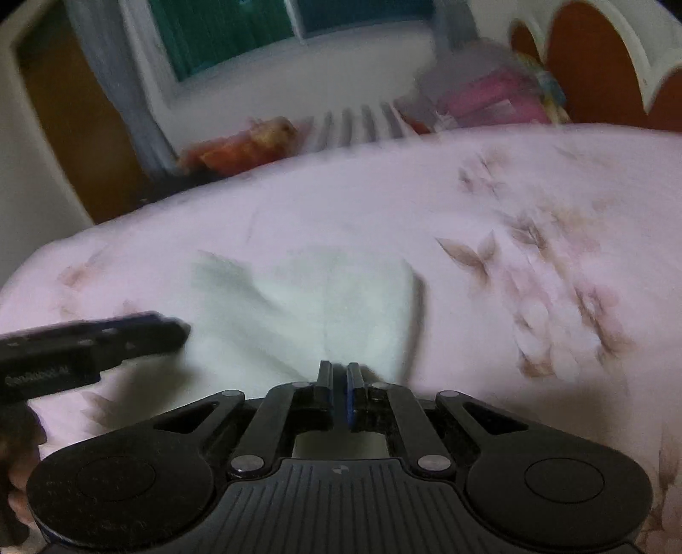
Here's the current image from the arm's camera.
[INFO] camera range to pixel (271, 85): 141.7cm
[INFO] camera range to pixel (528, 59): 83.2cm
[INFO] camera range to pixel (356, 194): 32.6cm
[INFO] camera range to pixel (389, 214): 28.9cm
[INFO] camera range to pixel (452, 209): 27.1cm
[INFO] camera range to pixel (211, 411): 8.2cm
